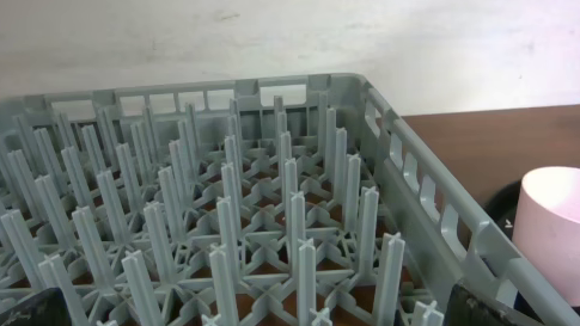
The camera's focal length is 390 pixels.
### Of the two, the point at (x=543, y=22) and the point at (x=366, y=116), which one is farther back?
That would be the point at (x=543, y=22).

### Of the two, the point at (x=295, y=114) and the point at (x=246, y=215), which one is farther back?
That would be the point at (x=295, y=114).

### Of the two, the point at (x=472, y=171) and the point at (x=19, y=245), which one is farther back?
That would be the point at (x=472, y=171).

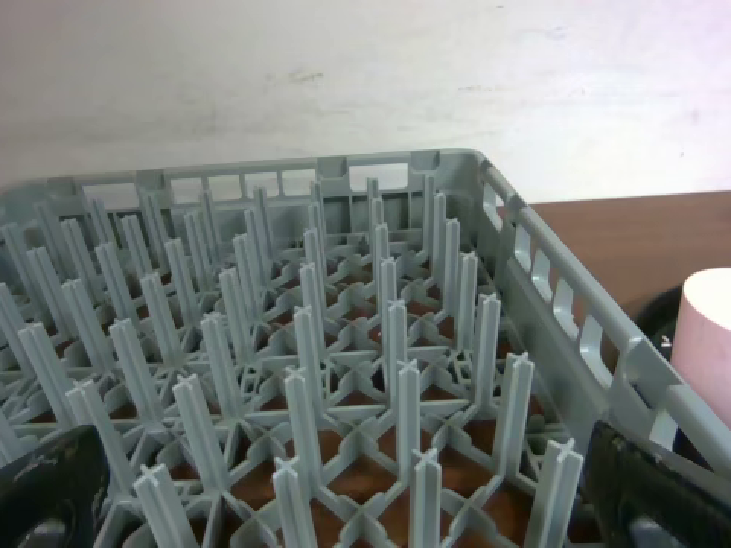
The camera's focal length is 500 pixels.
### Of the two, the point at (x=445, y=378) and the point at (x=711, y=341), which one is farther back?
That would be the point at (x=445, y=378).

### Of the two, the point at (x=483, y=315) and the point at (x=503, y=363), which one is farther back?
That would be the point at (x=503, y=363).

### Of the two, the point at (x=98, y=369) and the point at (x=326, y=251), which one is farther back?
That would be the point at (x=326, y=251).

